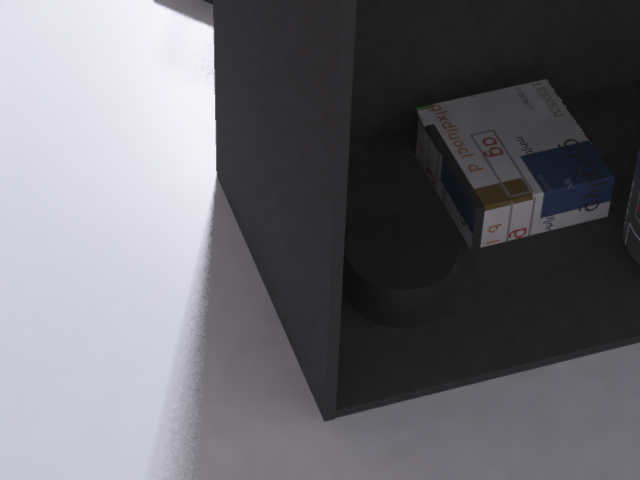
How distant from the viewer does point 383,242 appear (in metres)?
0.83

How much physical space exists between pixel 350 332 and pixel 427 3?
16.7 centimetres

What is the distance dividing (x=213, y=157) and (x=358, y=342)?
146 millimetres

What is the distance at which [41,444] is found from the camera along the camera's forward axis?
2.547ft

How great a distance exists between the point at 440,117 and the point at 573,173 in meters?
0.07

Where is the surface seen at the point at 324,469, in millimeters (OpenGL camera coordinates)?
(2, -98, -771)

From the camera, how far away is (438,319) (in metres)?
0.83

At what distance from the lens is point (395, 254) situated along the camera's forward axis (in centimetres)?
82.0

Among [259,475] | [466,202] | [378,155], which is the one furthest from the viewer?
[378,155]

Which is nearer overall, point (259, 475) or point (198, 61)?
point (259, 475)

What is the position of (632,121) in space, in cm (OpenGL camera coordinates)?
(16.1, 6.1, -92.9)

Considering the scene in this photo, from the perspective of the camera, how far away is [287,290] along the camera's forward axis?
2.635ft

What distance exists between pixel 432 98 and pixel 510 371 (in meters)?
0.17

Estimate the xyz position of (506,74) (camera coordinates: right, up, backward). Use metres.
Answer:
(0.095, 0.084, -0.917)

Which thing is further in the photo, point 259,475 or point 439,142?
point 439,142

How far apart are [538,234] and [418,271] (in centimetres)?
8.4

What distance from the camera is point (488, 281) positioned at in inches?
33.27

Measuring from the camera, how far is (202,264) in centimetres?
85.5

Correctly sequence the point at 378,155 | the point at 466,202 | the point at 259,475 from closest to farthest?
the point at 259,475 < the point at 466,202 < the point at 378,155

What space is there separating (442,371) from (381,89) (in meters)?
0.16

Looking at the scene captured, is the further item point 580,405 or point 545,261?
point 545,261

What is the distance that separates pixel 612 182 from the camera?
86.1cm

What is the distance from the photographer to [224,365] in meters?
0.81
